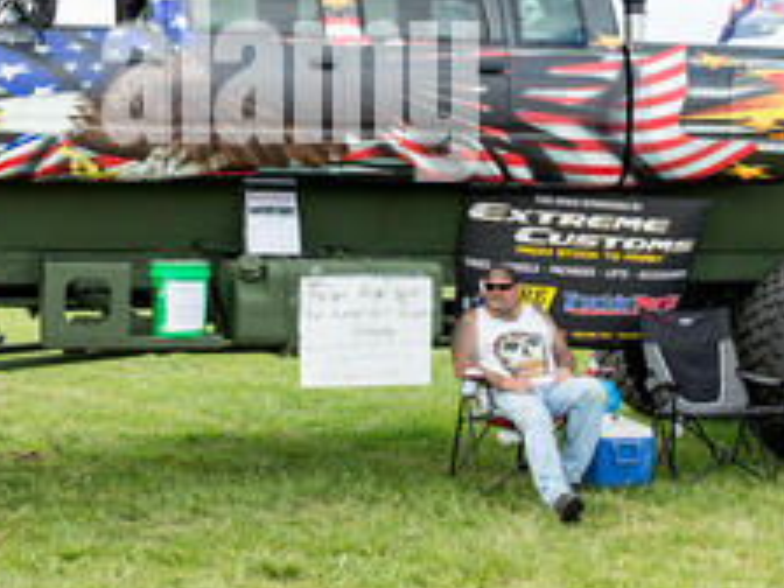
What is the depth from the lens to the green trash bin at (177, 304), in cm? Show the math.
Opposite edges: (180, 260), (180, 338)
Real span across the view ≈ 36.8 cm
Span in the image = 338 - 260 = 78 px
Focal length ≈ 1270 px
Depth = focal length × real span / span in the image = 1270 × 36.8 / 78 = 599.2 cm
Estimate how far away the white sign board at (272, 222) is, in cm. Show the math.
Opposite edges: (272, 188), (272, 256)
Real span across the view ≈ 32.7 cm
Span in the image = 256 - 188 = 68 px
Depth = focal length × real span / span in the image = 1270 × 32.7 / 68 = 610.7 cm
